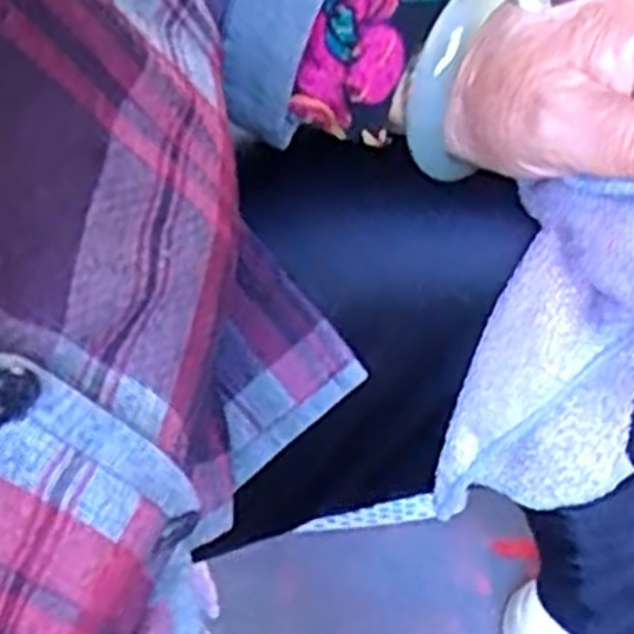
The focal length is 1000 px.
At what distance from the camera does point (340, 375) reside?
391 millimetres

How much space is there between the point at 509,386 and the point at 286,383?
3.65 inches

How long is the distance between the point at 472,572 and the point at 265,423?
40.7cm

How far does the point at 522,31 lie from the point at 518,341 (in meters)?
0.104

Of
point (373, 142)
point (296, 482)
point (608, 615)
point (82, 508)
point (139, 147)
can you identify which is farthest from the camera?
point (608, 615)

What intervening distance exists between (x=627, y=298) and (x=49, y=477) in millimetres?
176

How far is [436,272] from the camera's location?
15.13 inches

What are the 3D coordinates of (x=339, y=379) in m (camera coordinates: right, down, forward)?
(0.009, 0.024, 0.391)

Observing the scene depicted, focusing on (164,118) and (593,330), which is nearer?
(164,118)

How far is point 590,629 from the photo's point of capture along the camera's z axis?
605 millimetres

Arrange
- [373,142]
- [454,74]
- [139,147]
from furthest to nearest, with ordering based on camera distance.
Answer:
1. [373,142]
2. [454,74]
3. [139,147]

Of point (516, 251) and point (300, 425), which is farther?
point (300, 425)

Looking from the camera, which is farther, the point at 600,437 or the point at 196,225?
the point at 600,437

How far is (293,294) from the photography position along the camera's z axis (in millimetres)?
394

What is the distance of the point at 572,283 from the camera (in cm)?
33.5

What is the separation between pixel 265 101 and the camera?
383mm

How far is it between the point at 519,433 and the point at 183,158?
6.64 inches

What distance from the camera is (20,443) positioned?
21.2 centimetres

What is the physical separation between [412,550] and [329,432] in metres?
0.385

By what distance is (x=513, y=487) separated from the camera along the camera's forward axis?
0.395m

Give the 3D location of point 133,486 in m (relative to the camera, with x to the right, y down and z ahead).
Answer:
(-0.041, 0.039, 0.235)

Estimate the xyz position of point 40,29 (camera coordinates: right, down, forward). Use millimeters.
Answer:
(-55, -58, 222)

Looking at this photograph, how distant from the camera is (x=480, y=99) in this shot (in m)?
0.314
